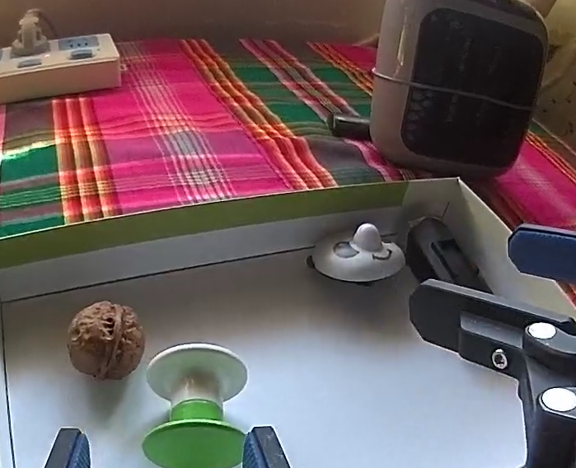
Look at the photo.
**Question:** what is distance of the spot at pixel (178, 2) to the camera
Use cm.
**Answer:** 50.3 cm.

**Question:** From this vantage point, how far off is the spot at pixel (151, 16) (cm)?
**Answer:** 50.0 cm.

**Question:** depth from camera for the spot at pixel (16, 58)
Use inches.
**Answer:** 13.8 in.

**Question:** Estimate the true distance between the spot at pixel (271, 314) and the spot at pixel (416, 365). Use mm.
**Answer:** 66 mm.

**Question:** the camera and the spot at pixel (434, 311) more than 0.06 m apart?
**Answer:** Yes.

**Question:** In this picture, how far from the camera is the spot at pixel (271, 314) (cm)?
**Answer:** 21.3 cm.

